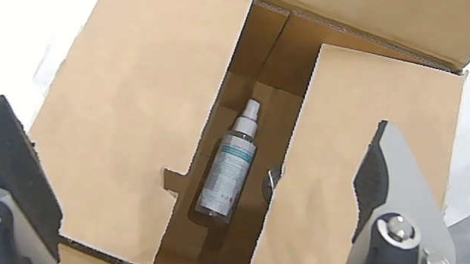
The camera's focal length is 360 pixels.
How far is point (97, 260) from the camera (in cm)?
23.3
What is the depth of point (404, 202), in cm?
9.1
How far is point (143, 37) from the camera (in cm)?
28.0
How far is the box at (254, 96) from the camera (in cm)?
27.9
